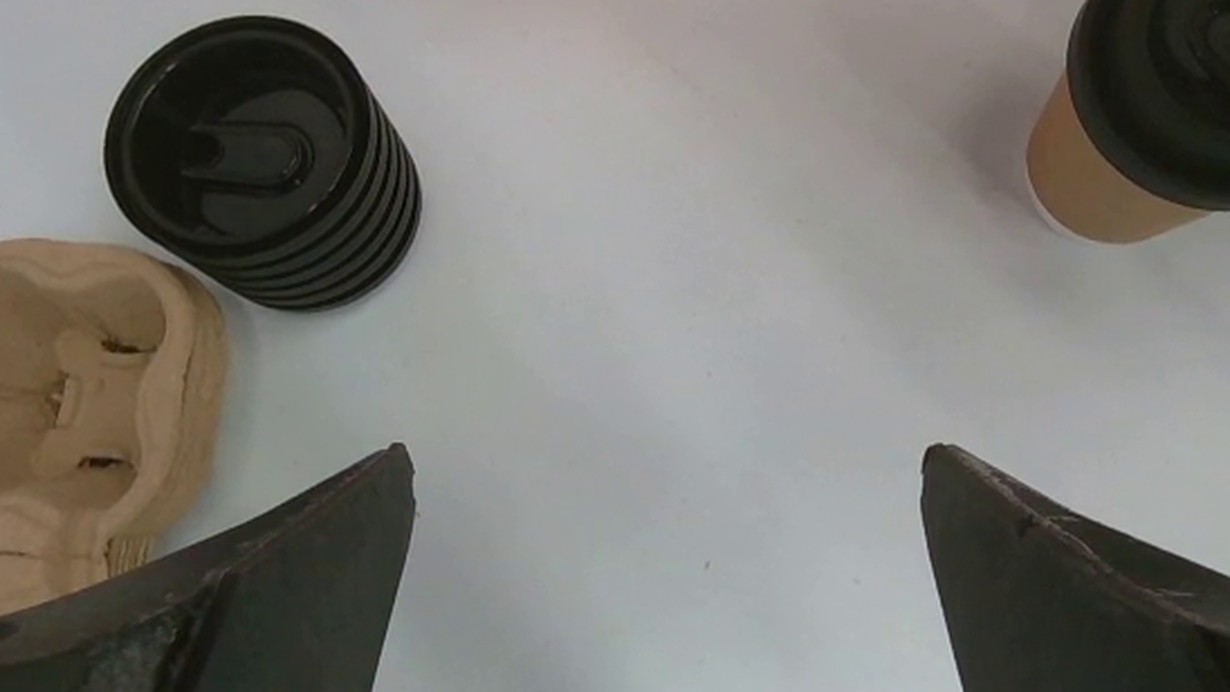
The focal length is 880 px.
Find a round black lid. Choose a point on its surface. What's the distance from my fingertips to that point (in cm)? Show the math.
Where the fingertips would meet: pixel (663, 473), depth ≈ 14.9 cm
Round black lid: pixel (241, 131), depth ≈ 30.9 cm
Ahead = object depth − fingertip depth = 30.9 − 14.9 = 16.0 cm
Right of the fingertips ≈ -15.2 cm
Down from the fingertips ≈ -10.2 cm
Distance = √(ahead² + right² + down²) = √(16.0² + (-15.2)² + (-10.2)²) = 24.3 cm
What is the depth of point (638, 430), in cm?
34.1
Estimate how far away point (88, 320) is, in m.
0.32
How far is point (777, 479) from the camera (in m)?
0.34
